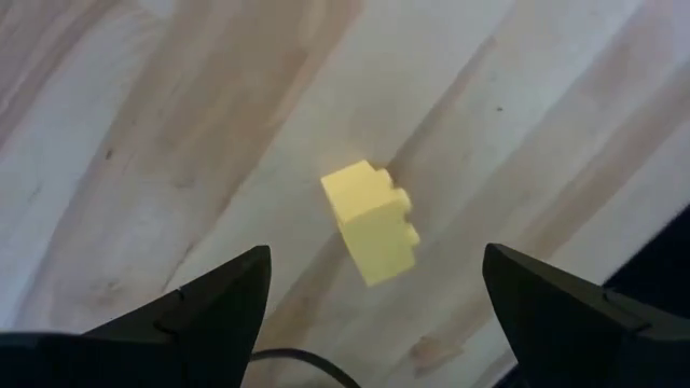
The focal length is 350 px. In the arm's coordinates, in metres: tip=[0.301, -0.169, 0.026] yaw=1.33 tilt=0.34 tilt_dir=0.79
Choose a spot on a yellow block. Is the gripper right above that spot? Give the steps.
Yellow block: at (371, 222)
Spot straight below the gripper: (372, 244)
Offset right in the image ≈ 0.000 m
Offset up in the image ≈ 0.007 m
Image right, in the arm's axes = (cos(yaw), sin(yaw)) = (cos(1.33), sin(1.33)) = (0.238, 0.971)
Image up, in the arm's axes = (-sin(yaw), cos(yaw)) = (-0.971, 0.238)
Move = offset right × image right + offset up × image up = 0.000 × (0.238, 0.971) + 0.007 × (-0.971, 0.238) = (-0.007, 0.002) m
Target = tip + move = (0.301, -0.169) + (-0.007, 0.002) = (0.294, -0.167) m
Length of the move = √((-0.007)² + 0.002²) = 0.007 m
Lined up (within 0.02 m)? 0.007 < 0.02, so yes
